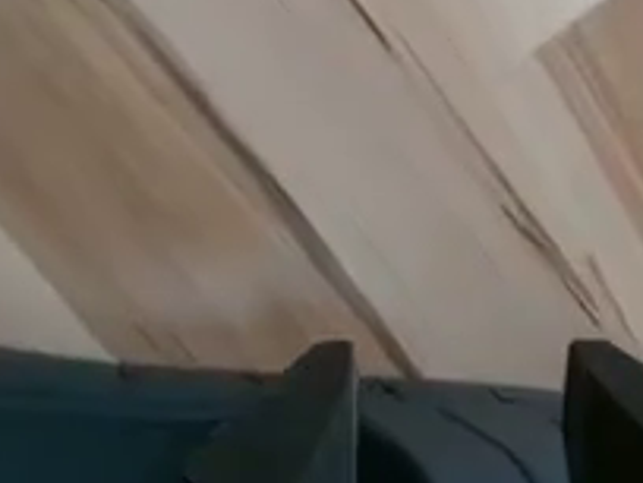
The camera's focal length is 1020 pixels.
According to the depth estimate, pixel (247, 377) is 19 cm from the camera.
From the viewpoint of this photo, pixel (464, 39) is 20 cm away.
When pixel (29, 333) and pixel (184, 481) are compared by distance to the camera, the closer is pixel (184, 481).
